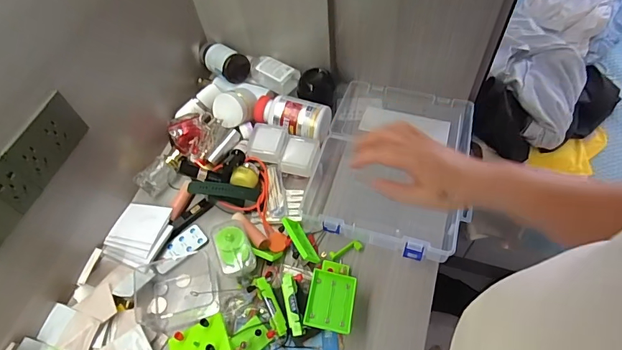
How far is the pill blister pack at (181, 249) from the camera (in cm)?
62.3
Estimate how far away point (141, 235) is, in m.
0.629
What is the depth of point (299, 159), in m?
0.652
